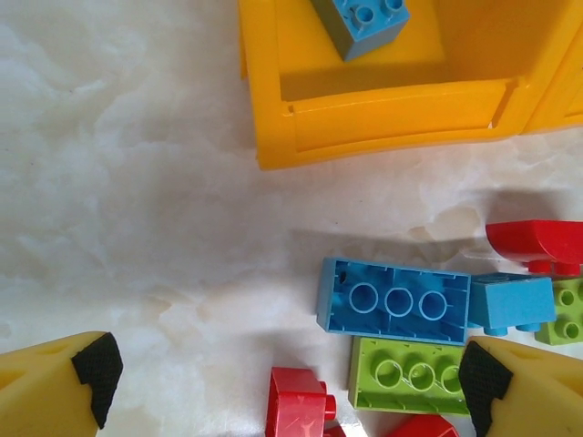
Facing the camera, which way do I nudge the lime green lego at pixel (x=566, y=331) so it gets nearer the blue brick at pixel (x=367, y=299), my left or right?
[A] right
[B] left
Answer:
[A] right
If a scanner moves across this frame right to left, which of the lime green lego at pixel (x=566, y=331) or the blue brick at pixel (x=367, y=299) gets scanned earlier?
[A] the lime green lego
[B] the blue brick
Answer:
[A] the lime green lego
